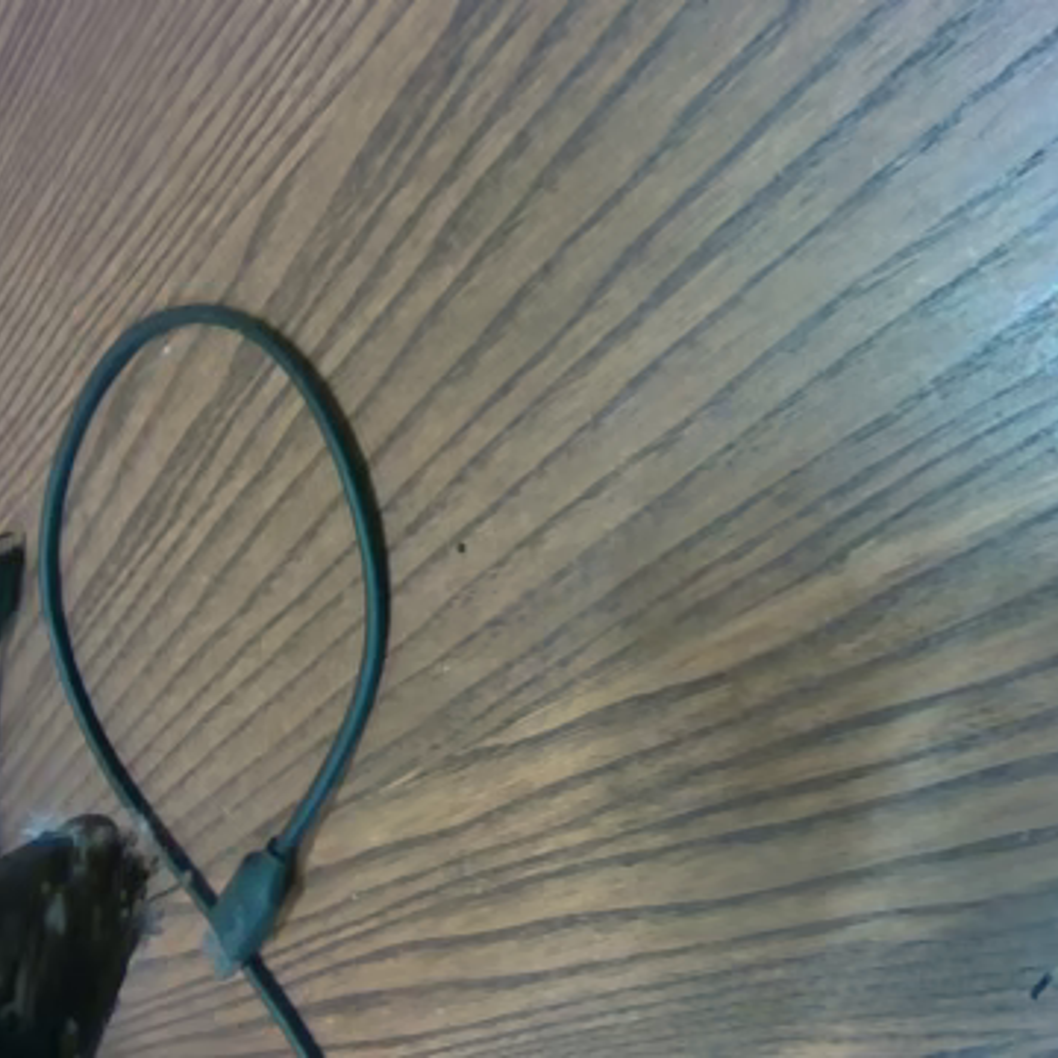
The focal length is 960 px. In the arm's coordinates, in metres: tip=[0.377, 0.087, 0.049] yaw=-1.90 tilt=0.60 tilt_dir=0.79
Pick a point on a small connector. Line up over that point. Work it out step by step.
Small connector: pixel (1, 553)
Spot straight below the gripper: (834, 698)
Gap right in the picture ≈ -0.257 m
Gap up in the picture ≈ -0.009 m (measured parallel to the ground, though from here the point appears above the landing spot)
Picture right, in the arm's axes = (cos(yaw), sin(yaw)) = (cos(-1.90), sin(-1.90)) = (-0.323, -0.946)
Picture up, in the arm's axes = (-sin(yaw), cos(yaw)) = (0.946, -0.323)
Move = gap right × picture right + gap up × picture up = -0.257 × (-0.323, -0.946) + (-0.009) × (0.946, -0.323) = (0.074, 0.246) m
New position = tip + move = (0.377, 0.087) + (0.074, 0.246) = (0.451, 0.333) m
Length of the move = √(0.074² + 0.246²) = 0.257 m
Already lined up (within 0.02 m)? 0.257 ≥ 0.02, so no
